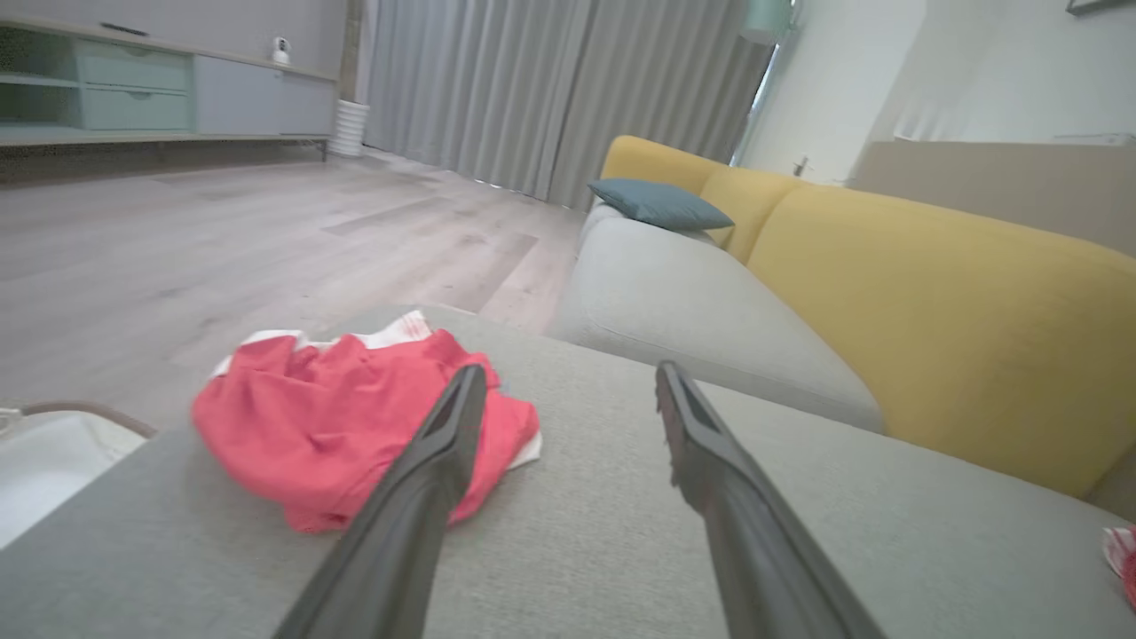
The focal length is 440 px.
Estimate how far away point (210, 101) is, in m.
1.800
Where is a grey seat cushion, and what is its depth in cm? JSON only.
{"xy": [664, 300], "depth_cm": 79.1}
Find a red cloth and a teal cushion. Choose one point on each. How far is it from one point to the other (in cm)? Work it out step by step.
Red cloth: pixel (309, 415), depth ~ 24.6 cm
Teal cushion: pixel (652, 202), depth ~ 170.4 cm
Difference in the image plane ~ 75.3 cm
Depth difference = 170.4 - 24.6 = 145.8 cm
Straight-line distance = sqrt(difference in the image plane**2 + depth difference**2) = sqrt(75.3**2 + 145.8**2) = 164.1 cm
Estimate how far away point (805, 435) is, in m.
0.447
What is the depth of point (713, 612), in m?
0.234
